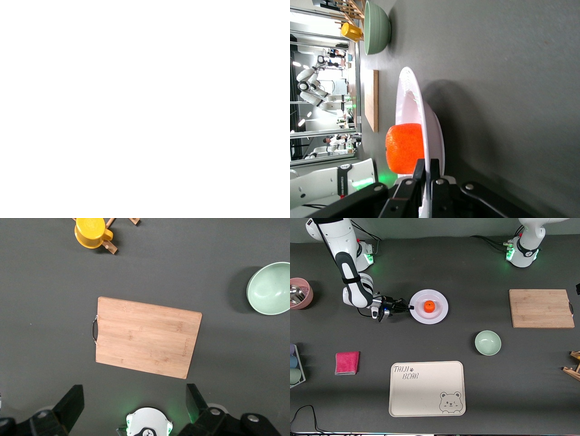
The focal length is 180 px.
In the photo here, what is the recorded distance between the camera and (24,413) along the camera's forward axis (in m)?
0.778

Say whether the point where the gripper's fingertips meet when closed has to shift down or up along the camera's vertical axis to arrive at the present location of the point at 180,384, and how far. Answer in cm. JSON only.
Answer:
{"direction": "down", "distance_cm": 13.9}

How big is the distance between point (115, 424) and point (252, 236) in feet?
2.653

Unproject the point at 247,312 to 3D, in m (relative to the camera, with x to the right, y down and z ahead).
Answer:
(0.305, -0.049, 0.528)

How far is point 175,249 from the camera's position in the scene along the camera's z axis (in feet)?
1.640

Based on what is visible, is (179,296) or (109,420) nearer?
(179,296)

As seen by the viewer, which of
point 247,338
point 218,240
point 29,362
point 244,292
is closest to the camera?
point 218,240

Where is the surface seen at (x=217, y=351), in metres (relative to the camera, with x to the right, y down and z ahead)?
(0.235, 0.074, 0.577)

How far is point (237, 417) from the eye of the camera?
644mm

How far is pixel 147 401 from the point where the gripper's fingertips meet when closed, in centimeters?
55.4

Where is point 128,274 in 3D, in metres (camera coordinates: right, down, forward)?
(-0.056, -0.166, 0.538)

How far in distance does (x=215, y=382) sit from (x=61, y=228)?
0.699 meters

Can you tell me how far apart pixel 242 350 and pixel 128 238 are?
1.624 ft

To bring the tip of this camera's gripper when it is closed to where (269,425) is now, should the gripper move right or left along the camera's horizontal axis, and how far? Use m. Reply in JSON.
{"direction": "right", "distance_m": 0.076}

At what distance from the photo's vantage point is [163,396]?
65.7cm

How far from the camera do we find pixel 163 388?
646mm

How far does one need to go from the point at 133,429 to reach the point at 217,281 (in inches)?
22.81

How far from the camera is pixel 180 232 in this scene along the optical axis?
48.5 centimetres

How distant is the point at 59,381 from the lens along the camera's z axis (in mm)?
698

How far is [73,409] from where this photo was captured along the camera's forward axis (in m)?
0.130

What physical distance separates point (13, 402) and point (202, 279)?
3.014 feet

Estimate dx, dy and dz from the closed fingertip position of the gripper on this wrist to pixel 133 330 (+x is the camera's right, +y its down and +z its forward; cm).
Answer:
(-3.1, -5.7, 41.5)

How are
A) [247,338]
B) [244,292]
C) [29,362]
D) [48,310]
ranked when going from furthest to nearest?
[29,362], [48,310], [247,338], [244,292]

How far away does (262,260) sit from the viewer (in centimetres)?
48.0

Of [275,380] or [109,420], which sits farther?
[109,420]

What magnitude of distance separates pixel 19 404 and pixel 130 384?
524mm

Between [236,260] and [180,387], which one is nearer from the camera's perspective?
[236,260]
